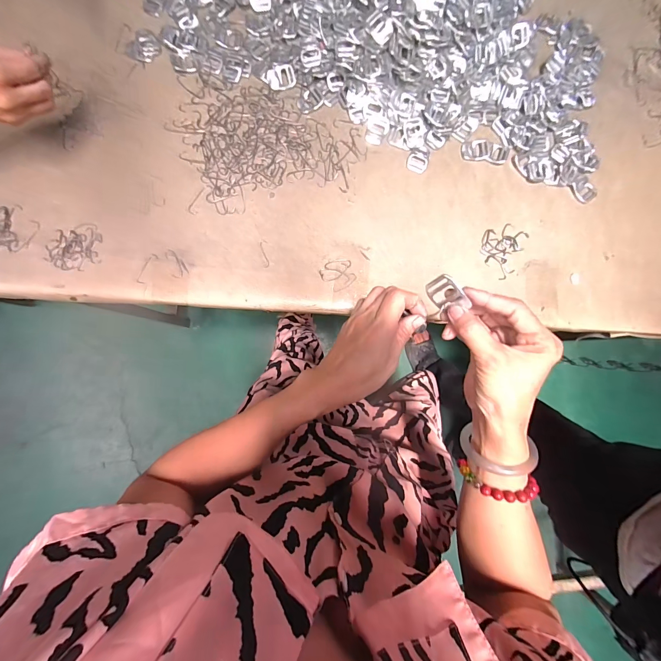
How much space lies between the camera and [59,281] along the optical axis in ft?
1.396

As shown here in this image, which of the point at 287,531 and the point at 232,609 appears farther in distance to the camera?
the point at 287,531

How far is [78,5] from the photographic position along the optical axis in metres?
0.464

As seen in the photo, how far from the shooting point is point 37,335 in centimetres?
119.4

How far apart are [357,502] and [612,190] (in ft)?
1.860

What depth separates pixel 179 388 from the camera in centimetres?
118.2

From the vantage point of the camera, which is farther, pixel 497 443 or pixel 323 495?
pixel 323 495

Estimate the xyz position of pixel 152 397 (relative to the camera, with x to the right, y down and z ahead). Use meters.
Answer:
(-0.653, 0.245, 1.176)

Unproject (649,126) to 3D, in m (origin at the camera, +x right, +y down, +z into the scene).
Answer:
(0.488, -0.312, 0.491)

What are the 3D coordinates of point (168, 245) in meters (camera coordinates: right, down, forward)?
(-0.222, -0.116, 0.441)

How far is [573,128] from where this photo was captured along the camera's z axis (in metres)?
0.476

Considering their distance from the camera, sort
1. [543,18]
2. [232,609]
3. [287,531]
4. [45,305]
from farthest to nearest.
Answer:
[45,305]
[543,18]
[287,531]
[232,609]

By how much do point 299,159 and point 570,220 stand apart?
40.8cm

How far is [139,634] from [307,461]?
22.8 cm

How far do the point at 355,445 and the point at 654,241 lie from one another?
0.536m

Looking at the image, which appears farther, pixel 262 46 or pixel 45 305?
pixel 45 305

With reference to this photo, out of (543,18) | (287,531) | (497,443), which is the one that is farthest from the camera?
(543,18)

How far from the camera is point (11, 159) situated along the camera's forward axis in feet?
1.430

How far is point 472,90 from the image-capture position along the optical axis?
0.475 meters

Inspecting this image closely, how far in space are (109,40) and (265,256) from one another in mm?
385

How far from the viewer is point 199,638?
150mm

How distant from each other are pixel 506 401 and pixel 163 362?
1.193 metres

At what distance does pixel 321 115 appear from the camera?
0.466 m
